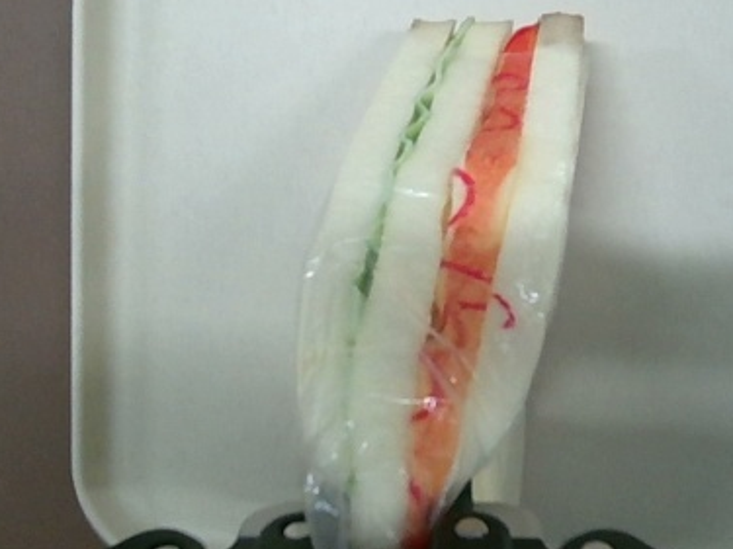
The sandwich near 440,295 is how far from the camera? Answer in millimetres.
134 mm.

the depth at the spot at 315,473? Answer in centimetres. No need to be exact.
13 cm.

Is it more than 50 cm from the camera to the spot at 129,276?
No.

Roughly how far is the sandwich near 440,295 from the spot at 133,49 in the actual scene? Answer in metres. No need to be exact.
0.15 m.

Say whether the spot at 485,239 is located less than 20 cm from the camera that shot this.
Yes.

